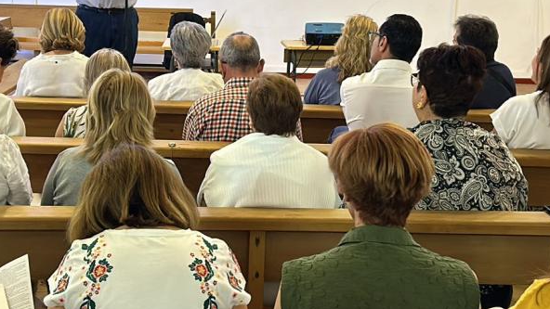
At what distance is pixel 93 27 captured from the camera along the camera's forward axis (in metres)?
6.12

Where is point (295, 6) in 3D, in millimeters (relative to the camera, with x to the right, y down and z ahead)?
(202, -1464, 8897)

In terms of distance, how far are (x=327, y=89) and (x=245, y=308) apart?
8.97 ft

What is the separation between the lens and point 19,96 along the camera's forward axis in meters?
4.40

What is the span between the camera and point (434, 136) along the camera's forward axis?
2778mm

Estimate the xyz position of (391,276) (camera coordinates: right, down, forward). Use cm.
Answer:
(22, 23, 175)

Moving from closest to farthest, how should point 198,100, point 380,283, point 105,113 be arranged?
point 380,283 < point 105,113 < point 198,100

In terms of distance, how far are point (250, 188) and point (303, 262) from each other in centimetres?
99

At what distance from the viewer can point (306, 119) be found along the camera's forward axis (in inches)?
167

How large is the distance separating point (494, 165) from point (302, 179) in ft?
1.91

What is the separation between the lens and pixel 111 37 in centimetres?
617

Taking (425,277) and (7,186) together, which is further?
(7,186)

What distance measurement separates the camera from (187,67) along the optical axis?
172 inches

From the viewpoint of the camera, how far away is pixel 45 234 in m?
2.47

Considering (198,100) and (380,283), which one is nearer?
(380,283)

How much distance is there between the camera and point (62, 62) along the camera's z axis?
4338 mm

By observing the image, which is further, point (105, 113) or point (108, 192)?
point (105, 113)

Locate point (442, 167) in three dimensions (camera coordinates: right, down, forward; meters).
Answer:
(0.50, 0.04, 2.73)

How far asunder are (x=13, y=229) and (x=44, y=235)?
85mm

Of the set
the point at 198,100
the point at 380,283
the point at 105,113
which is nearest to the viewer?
the point at 380,283

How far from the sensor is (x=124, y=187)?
1.93 metres

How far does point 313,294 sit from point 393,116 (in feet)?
6.98

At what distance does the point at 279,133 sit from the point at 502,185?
0.70 m
